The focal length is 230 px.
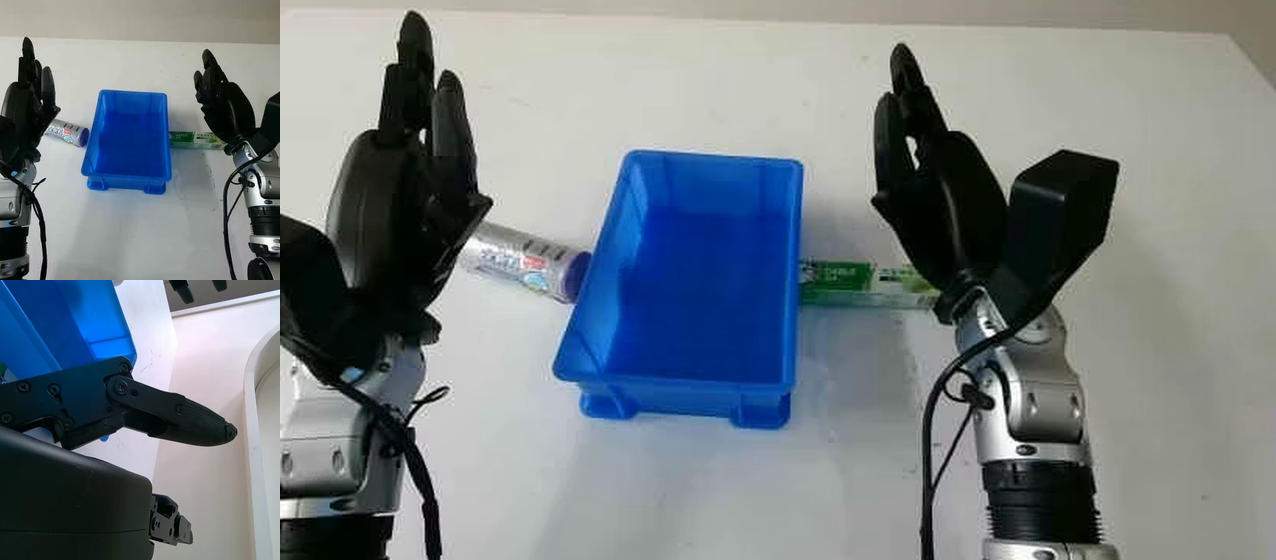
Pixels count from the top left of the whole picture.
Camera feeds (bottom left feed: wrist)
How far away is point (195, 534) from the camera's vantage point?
832 mm

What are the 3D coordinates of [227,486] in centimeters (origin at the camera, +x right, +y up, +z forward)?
(33.7, -25.8, 88.7)

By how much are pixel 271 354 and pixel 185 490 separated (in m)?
0.686

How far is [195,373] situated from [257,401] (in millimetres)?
345

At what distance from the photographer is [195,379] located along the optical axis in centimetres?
119.3

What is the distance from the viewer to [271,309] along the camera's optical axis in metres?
1.309

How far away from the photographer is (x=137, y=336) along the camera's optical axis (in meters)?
0.557

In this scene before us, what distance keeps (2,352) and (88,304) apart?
5.81 inches

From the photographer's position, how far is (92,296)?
286 millimetres

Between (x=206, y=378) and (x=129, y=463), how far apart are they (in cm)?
84.5

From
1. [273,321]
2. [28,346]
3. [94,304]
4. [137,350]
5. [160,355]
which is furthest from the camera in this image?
[273,321]

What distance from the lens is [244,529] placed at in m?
0.802

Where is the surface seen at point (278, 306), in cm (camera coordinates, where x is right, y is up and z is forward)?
(79.0, 65.1, 130.8)

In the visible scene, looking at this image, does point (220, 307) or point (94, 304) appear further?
point (220, 307)

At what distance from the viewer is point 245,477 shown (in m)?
0.888

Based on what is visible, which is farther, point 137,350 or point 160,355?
point 160,355

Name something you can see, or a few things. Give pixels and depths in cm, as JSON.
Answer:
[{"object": "tray wall", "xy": [57, 327], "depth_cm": 28.8}]

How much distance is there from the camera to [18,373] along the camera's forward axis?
206mm
